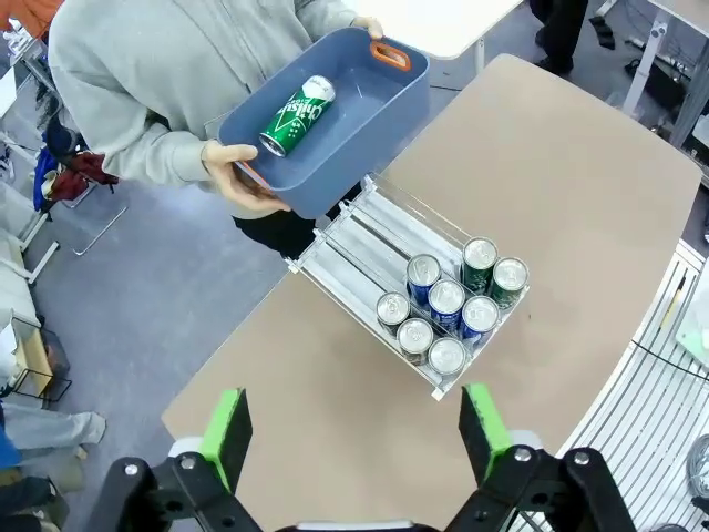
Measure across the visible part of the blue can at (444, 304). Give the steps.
Actual size: about 4.5 cm
Opposite edges: (429, 301), (460, 309)
Size in the image = sqrt((460 - 429)^2 + (309 - 301)^2) = 32 px
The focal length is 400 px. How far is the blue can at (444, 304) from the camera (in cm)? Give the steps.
Depth = focal length * actual size / size in the image = 400 * 4.5 / 32 = 56.2 cm
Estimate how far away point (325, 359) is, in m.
0.70
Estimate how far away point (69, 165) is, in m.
1.77
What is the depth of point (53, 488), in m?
1.55
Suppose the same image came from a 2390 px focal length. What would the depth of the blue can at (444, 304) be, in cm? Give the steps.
Depth = focal length * actual size / size in the image = 2390 * 4.5 / 32 = 336.1 cm
